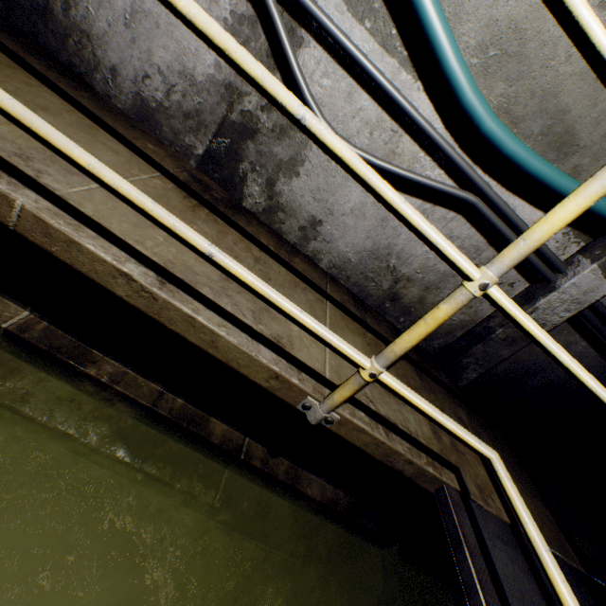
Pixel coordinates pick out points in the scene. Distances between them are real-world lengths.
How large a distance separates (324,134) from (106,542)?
176 cm

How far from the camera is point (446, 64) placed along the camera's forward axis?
1647 mm

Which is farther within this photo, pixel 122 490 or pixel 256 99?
pixel 256 99

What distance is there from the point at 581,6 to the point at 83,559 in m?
2.24

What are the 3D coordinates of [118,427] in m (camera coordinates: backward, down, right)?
(-1.49, 0.61, -0.90)

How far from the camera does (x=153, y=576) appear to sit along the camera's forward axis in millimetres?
1297

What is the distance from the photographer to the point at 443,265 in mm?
2352

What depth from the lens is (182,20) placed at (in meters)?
0.69

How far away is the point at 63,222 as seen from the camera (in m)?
0.99

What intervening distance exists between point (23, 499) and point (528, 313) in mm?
3060

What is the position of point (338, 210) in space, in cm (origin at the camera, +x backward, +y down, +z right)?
(-222, -68, 26)

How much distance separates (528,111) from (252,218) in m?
1.85

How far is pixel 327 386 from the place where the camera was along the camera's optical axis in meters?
1.32

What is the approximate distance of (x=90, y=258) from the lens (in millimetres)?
1013

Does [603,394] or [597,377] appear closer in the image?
[603,394]

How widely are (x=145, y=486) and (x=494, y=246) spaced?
267cm

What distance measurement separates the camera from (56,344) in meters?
1.41

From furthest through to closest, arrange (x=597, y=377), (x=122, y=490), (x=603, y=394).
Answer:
1. (x=597, y=377)
2. (x=122, y=490)
3. (x=603, y=394)

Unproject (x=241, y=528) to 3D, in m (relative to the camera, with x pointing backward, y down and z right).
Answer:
(-1.61, 1.20, -0.32)

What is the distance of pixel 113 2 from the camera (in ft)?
5.81

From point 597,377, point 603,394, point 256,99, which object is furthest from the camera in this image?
point 597,377

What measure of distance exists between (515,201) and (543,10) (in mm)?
990
